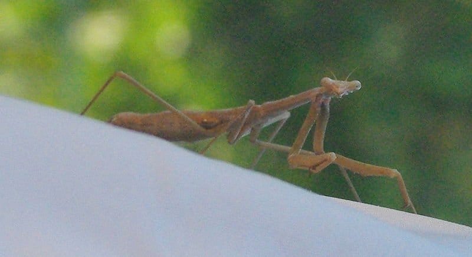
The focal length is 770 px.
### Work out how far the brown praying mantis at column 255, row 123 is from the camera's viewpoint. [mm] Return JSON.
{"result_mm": 183}

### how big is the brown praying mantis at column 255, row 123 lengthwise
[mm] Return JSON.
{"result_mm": 75}

